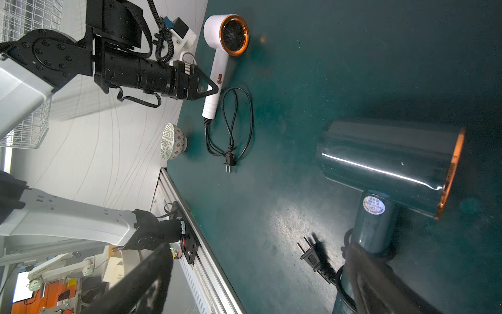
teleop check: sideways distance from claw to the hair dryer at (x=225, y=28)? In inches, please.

left 3.0 in

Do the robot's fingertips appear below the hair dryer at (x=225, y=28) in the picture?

yes

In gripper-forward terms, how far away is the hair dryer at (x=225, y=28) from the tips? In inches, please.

16.5 in

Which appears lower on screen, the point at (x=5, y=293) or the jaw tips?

the point at (x=5, y=293)

